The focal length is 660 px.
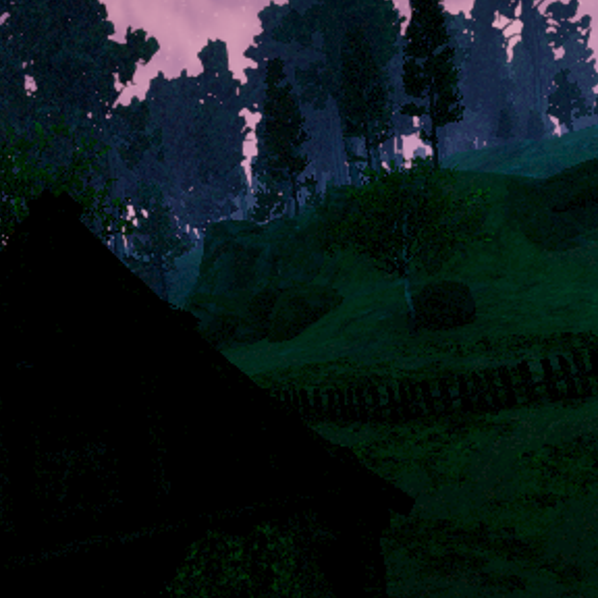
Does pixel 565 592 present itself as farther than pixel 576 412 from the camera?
No

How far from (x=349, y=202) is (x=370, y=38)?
105ft

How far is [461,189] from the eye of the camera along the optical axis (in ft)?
188

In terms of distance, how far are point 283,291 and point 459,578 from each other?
41.1 m

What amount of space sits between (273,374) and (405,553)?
72.5 feet

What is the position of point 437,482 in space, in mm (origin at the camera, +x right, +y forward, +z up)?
(3810, 19848, -5324)

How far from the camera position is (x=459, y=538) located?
17444 mm

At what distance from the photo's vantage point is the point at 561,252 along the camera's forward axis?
50.5 metres

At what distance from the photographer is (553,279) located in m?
48.2

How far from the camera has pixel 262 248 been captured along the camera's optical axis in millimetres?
66277

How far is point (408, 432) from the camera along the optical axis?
2241 centimetres

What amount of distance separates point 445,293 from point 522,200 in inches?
681

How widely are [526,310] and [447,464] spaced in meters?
24.5

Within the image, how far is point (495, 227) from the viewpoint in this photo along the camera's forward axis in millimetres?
54411

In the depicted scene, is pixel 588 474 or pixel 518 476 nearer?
pixel 588 474

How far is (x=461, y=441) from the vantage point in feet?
68.7

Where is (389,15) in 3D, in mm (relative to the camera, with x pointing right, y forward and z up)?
(9799, 84025, 33140)

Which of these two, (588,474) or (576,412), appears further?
(576,412)

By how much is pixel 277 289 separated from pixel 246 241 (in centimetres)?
1455

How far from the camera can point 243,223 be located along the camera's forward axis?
2883 inches

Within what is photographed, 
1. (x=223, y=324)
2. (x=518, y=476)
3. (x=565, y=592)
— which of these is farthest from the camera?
(x=223, y=324)

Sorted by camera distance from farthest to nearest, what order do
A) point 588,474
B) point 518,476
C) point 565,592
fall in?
point 518,476 → point 588,474 → point 565,592

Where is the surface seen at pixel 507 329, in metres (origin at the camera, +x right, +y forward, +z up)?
(11.23, 39.91, -1.82)
